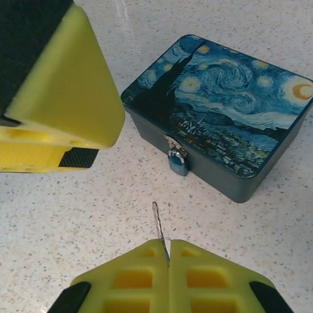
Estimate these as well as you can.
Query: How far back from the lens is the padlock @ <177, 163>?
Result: I'd say 28.9 cm.
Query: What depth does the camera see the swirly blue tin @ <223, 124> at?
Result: Close to 24.4 cm.
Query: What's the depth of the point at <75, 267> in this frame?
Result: It's roughly 28.4 cm from the lens.
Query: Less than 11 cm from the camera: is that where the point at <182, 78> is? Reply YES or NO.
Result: NO
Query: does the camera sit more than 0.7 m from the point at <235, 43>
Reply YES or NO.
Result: NO
